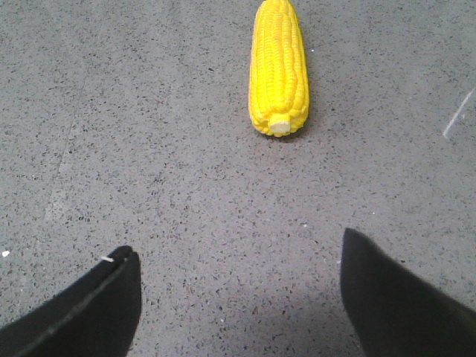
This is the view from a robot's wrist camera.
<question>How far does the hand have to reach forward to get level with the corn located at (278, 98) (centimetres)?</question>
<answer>19 cm</answer>
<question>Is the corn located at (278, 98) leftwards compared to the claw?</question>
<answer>no</answer>
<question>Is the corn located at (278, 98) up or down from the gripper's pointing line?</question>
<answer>up</answer>
